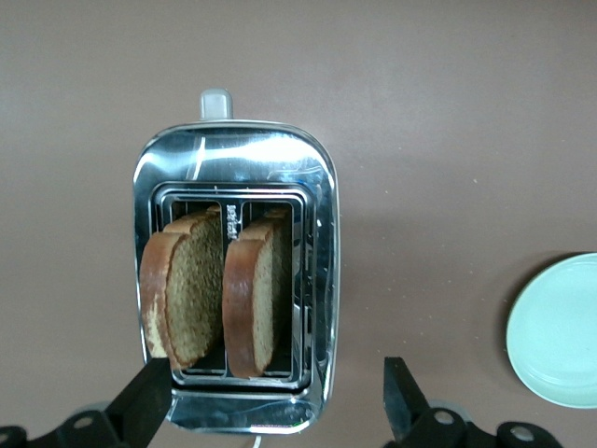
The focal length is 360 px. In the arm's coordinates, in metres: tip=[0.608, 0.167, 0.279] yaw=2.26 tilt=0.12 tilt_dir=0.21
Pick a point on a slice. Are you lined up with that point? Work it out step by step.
Slice: pixel (181, 261)
Spot straight below the gripper: (295, 284)
Offset right in the image ≈ -0.074 m
Offset up in the image ≈ 0.025 m
Image right, in the arm's axes = (cos(yaw), sin(yaw)) = (cos(2.26), sin(2.26)) = (-0.636, 0.772)
Image up, in the arm's axes = (-sin(yaw), cos(yaw)) = (-0.772, -0.636)
Move = offset right × image right + offset up × image up = -0.074 × (-0.636, 0.772) + 0.025 × (-0.772, -0.636) = (0.028, -0.073) m
New position = tip + move = (0.608, 0.167) + (0.028, -0.073) = (0.636, 0.094) m
Distance to move = √(0.028² + (-0.073)²) = 0.078 m
Lined up (within 0.02 m)? 0.078 ≥ 0.02, so no
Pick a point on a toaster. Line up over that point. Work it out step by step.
Toaster: pixel (245, 167)
Spot straight below the gripper: (295, 284)
Offset right in the image ≈ -0.032 m
Offset up in the image ≈ 0.086 m
Image right, in the arm's axes = (cos(yaw), sin(yaw)) = (cos(2.26), sin(2.26)) = (-0.636, 0.772)
Image up, in the arm's axes = (-sin(yaw), cos(yaw)) = (-0.772, -0.636)
Move = offset right × image right + offset up × image up = -0.032 × (-0.636, 0.772) + 0.086 × (-0.772, -0.636) = (-0.046, -0.079) m
New position = tip + move = (0.608, 0.167) + (-0.046, -0.079) = (0.562, 0.088) m
Distance to move = √((-0.046)² + (-0.079)²) = 0.091 m
Already lined up (within 0.02 m)? 0.091 ≥ 0.02, so no
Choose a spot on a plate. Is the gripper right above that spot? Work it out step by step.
Plate: pixel (552, 321)
Spot straight below the gripper: (295, 284)
Offset right in the image ≈ 0.304 m
Offset up in the image ≈ -0.116 m
Image right, in the arm's axes = (cos(yaw), sin(yaw)) = (cos(2.26), sin(2.26)) = (-0.636, 0.772)
Image up, in the arm's axes = (-sin(yaw), cos(yaw)) = (-0.772, -0.636)
Move = offset right × image right + offset up × image up = 0.304 × (-0.636, 0.772) + (-0.116) × (-0.772, -0.636) = (-0.104, 0.308) m
New position = tip + move = (0.608, 0.167) + (-0.104, 0.308) = (0.504, 0.475) m
Distance to move = √((-0.104)² + 0.308²) = 0.325 m
Lined up (within 0.02 m)? 0.325 ≥ 0.02, so no
